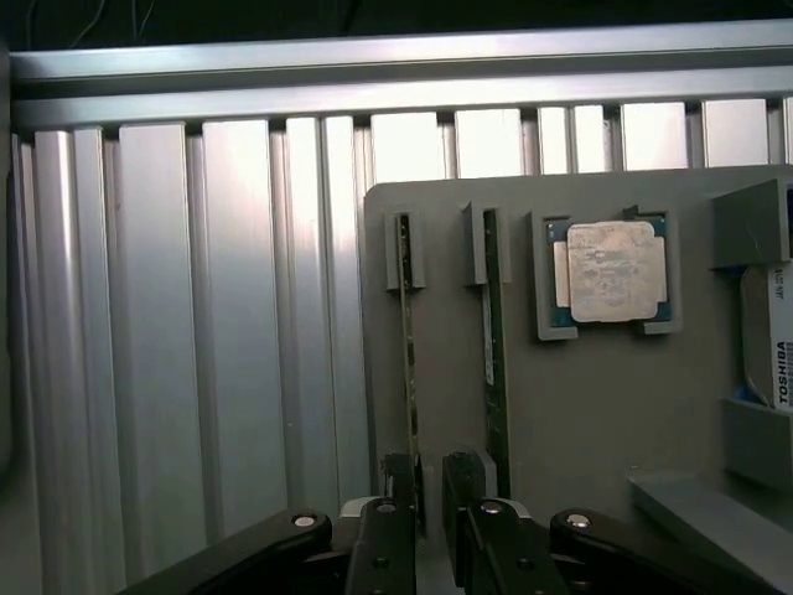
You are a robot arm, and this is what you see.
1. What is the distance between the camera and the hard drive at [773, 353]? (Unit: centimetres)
Depth: 20.0 cm.
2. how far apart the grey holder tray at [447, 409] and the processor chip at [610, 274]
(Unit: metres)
That's roughly 0.093 m.
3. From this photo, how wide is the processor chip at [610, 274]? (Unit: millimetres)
The processor chip at [610, 274]: about 43 mm.
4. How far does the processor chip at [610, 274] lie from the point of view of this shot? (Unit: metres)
0.210 m, roughly.
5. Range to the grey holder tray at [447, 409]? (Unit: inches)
Approximately 8.8 in.
